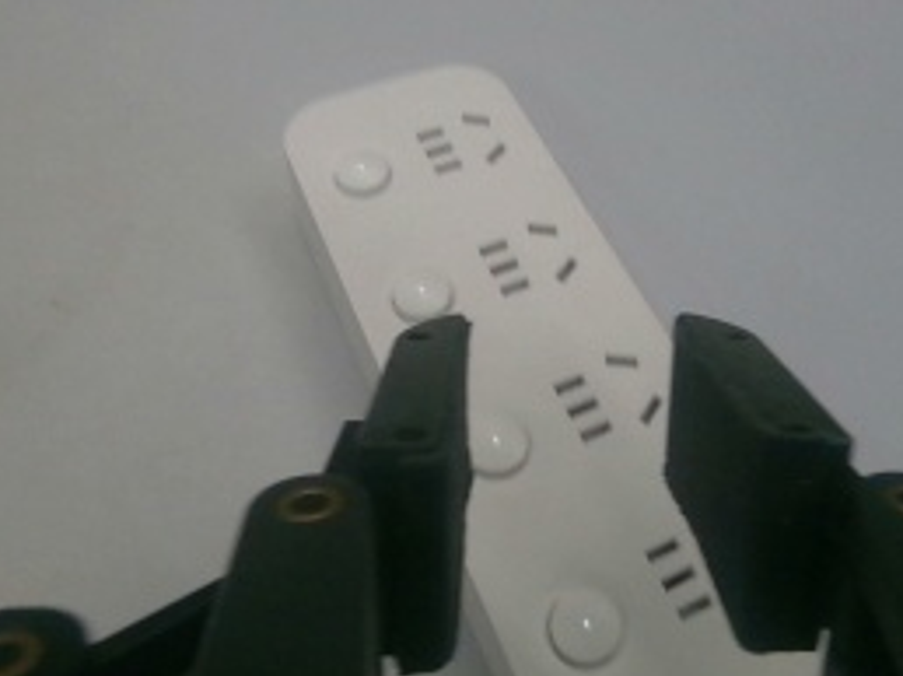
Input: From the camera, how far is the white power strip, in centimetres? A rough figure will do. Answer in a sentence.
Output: Seen from the camera, the white power strip lies at a depth of 20 cm.
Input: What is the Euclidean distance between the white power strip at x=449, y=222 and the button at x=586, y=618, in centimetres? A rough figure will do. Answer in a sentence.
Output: Measured point to point, the white power strip at x=449, y=222 and the button at x=586, y=618 are 10 cm apart.
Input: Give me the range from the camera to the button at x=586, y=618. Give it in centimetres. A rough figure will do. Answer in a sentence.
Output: The button at x=586, y=618 appears at a camera distance of 15 cm.
